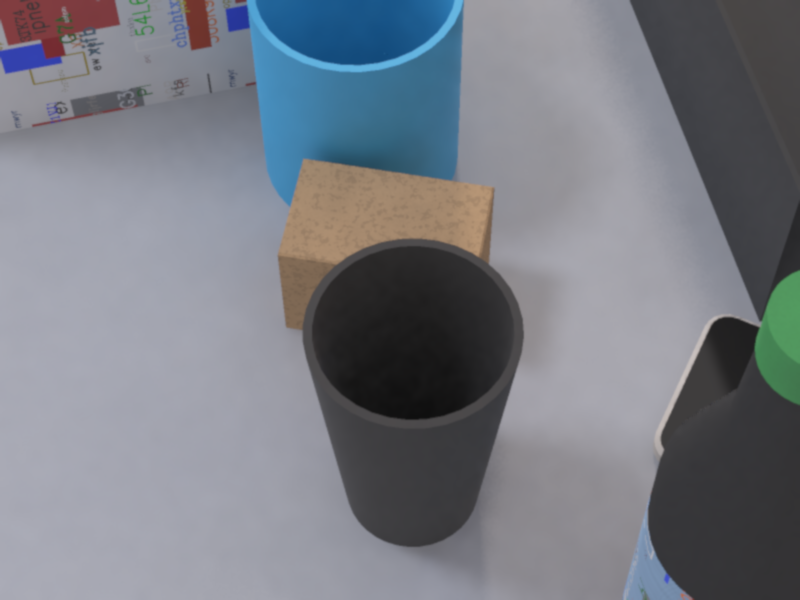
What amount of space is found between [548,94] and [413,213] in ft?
0.412

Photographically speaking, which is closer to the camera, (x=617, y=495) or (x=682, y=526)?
(x=682, y=526)

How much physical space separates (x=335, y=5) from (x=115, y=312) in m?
0.151

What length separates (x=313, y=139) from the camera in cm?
66.1

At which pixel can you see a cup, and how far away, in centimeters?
[412,364], 62.3 centimeters

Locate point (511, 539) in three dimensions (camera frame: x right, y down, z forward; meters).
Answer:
(0.041, 0.087, 0.637)

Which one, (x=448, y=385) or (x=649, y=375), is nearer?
(x=448, y=385)

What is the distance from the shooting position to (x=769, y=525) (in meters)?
0.464

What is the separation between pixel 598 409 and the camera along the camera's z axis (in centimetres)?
66.5

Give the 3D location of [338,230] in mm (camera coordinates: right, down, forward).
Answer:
(-23, -26, 645)

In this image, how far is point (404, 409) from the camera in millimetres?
645

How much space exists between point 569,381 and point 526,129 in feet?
0.399

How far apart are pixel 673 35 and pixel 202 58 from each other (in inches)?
7.66

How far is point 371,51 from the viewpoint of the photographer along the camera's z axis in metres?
0.731

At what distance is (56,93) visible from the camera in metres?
0.722

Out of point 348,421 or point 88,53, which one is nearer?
point 348,421

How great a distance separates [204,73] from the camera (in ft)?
2.407

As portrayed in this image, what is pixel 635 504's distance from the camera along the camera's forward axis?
644 millimetres
